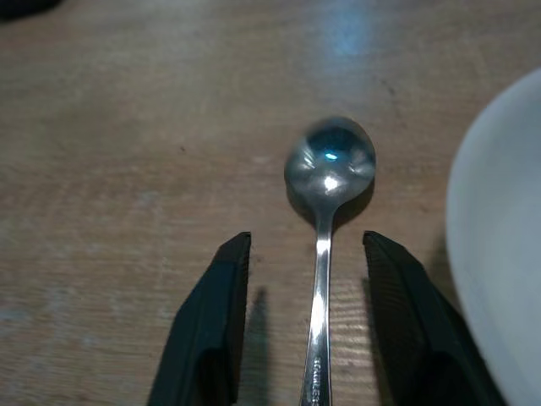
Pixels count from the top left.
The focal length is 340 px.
Do you see a silver spoon anywhere?
Yes
